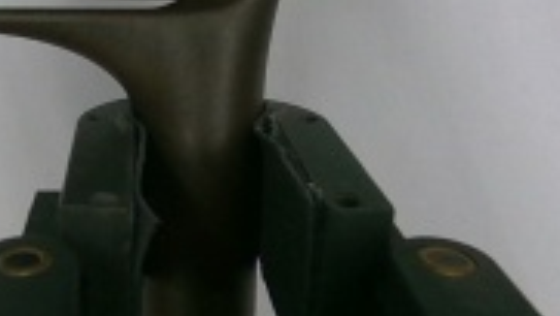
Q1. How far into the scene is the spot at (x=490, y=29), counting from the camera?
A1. About 0.157 meters

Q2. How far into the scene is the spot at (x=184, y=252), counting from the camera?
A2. About 0.093 meters

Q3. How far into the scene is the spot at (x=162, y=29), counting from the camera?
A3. About 0.088 meters

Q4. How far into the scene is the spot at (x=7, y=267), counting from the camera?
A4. About 0.066 meters

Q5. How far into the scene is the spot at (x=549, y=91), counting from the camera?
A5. About 0.160 meters

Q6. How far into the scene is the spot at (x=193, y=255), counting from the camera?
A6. About 0.093 meters

